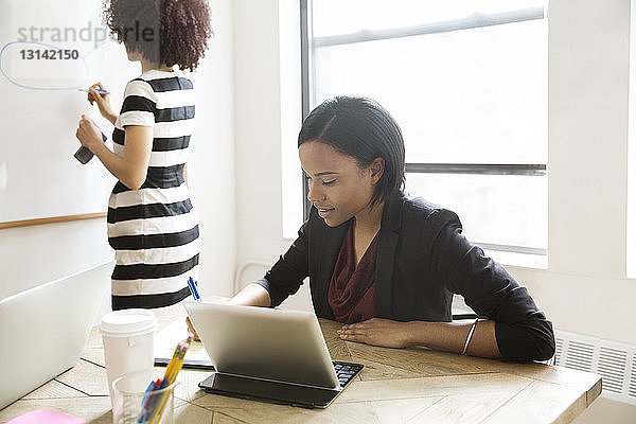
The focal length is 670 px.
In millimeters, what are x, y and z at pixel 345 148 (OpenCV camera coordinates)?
(61, -143, 1508)

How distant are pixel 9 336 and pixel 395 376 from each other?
644mm

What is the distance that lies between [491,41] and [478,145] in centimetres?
41

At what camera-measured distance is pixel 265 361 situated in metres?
1.17

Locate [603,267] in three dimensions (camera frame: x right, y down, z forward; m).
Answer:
(0.91, 0.18, 2.13)

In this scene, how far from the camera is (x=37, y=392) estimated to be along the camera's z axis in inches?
44.6

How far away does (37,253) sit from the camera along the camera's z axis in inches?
94.0

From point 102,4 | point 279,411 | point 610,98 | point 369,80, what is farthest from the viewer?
point 369,80

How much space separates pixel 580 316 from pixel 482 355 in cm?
104

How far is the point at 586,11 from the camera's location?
2.10 metres

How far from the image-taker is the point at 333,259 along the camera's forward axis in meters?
1.65

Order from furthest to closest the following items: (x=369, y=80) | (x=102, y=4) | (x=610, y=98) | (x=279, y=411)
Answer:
1. (x=369, y=80)
2. (x=102, y=4)
3. (x=610, y=98)
4. (x=279, y=411)

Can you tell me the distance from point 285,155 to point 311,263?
1.50 meters

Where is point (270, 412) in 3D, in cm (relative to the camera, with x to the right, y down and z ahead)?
(-7, 32, 105)

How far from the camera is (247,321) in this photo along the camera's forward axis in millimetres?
1115

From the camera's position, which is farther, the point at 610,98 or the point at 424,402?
the point at 610,98

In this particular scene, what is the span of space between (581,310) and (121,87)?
190cm

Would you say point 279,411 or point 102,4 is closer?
point 279,411

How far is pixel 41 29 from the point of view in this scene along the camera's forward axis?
92.5 inches

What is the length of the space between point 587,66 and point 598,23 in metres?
0.13

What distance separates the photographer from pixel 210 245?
10.4ft

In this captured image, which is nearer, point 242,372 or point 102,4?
point 242,372

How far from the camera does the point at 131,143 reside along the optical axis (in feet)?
6.31
